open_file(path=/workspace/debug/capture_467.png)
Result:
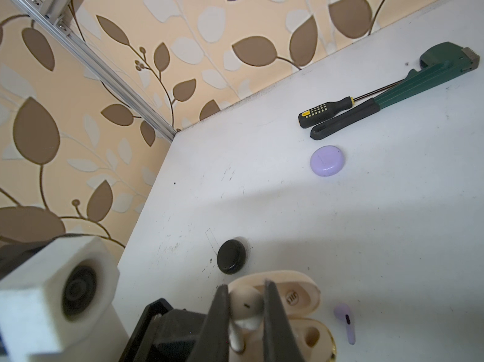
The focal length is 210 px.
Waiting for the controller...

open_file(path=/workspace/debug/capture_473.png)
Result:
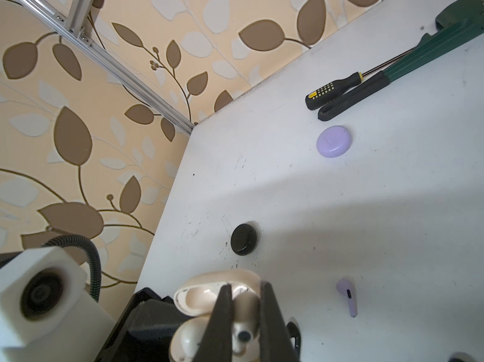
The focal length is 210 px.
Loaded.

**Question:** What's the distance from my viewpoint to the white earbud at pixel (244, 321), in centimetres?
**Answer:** 8.2

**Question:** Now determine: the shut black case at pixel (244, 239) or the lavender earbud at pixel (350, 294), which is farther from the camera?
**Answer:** shut black case

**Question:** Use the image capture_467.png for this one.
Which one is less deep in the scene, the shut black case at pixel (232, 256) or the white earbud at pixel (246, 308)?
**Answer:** white earbud

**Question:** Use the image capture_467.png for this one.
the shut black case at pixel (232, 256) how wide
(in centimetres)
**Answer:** 4.7

